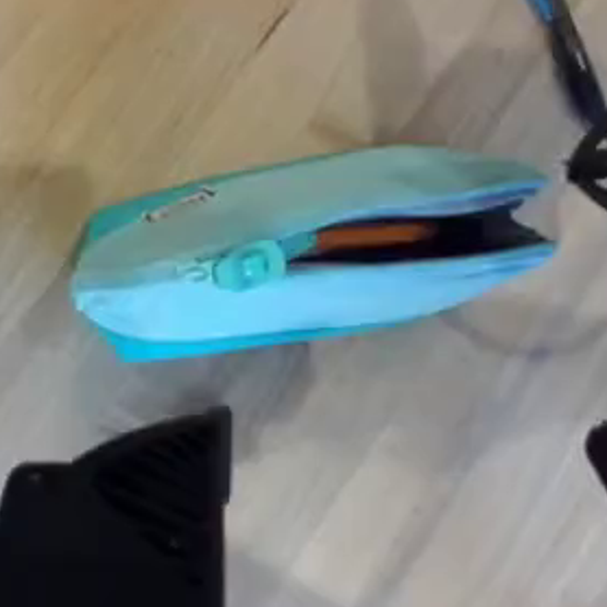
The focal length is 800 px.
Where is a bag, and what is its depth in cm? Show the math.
Pixel: (341, 243)
Opposite edges: (73, 286), (509, 217)
Size in the image = √((509 - 73)² + (286 - 217)²) = 441 px
Actual size ≈ 22.2 cm
Distance from the camera = focal length · actual size / size in the image = 800 · 22.2 / 441 = 40.3 cm
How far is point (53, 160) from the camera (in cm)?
38.7
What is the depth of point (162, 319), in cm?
36.0
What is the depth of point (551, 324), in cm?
48.5
